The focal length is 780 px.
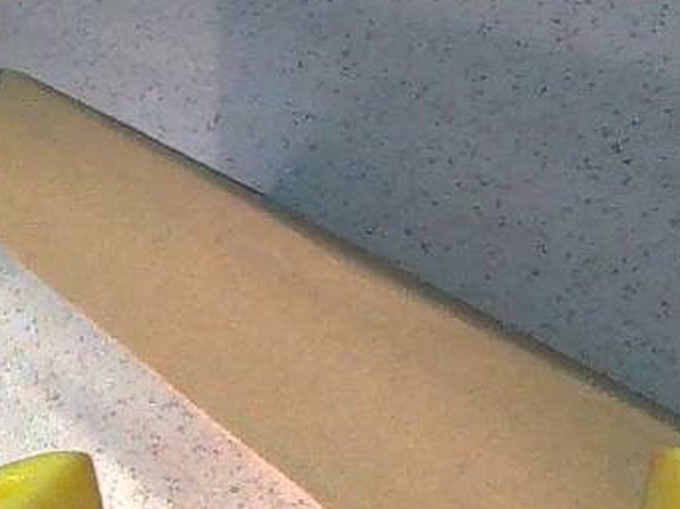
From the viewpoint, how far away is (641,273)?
0.301 meters

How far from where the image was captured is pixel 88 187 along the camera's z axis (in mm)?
229

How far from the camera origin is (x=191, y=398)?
7.41 inches

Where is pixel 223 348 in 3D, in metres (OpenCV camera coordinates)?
(-0.027, 0.022, 0.187)

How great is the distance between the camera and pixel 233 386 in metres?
0.183

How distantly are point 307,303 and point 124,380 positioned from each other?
0.886ft

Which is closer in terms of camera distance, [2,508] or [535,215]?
[2,508]

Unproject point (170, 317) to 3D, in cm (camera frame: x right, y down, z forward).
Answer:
(-4.3, 1.5, 19.8)

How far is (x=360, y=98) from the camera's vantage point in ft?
1.287

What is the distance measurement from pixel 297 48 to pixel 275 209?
247 millimetres

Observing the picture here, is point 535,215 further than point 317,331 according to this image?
Yes

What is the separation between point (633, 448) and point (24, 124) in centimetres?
20.9

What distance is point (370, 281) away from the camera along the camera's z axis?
0.172 metres

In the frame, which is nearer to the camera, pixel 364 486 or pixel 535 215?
pixel 364 486

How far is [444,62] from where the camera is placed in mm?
372

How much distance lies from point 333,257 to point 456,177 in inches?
7.31

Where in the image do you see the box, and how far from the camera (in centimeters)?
(356, 374), 16.7 centimeters

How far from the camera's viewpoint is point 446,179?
355 mm
